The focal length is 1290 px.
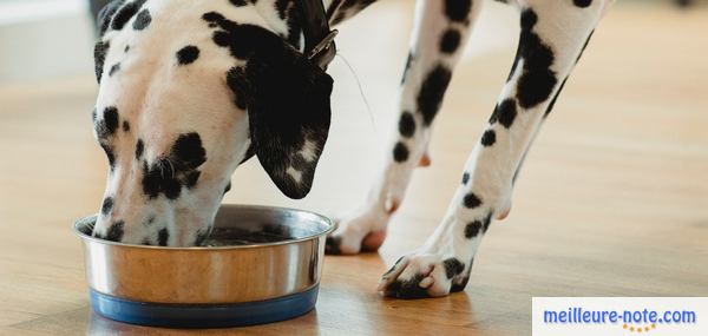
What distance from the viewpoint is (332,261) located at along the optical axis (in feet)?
9.98

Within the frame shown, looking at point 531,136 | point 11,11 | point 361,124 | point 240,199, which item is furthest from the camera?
point 11,11

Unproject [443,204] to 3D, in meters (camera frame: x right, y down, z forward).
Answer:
(0.26, 0.10, 3.70)

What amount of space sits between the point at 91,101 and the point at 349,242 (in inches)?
119

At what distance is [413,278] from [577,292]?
1.20 feet

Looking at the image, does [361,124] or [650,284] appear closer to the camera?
[650,284]

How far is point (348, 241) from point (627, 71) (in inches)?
168

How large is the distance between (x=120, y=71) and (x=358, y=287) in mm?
758

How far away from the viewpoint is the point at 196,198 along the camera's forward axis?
2.39 meters

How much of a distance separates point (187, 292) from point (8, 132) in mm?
2840

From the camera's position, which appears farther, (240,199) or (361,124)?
(361,124)

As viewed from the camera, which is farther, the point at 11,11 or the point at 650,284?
the point at 11,11

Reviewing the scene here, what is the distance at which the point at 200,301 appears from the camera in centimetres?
233

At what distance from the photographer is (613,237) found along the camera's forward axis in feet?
10.8

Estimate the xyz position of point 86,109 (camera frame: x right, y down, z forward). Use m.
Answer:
(-1.17, -0.26, 5.63)

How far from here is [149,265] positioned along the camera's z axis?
229cm

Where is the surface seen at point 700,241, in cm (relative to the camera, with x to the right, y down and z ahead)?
(88, 19, 327)

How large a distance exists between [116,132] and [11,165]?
2080 millimetres

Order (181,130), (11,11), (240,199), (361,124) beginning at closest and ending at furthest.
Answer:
1. (181,130)
2. (240,199)
3. (361,124)
4. (11,11)

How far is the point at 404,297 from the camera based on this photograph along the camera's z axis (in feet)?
8.71

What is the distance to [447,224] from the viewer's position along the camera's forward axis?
2756 mm

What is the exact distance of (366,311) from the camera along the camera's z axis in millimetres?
2545

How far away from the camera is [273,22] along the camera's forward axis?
96.6 inches
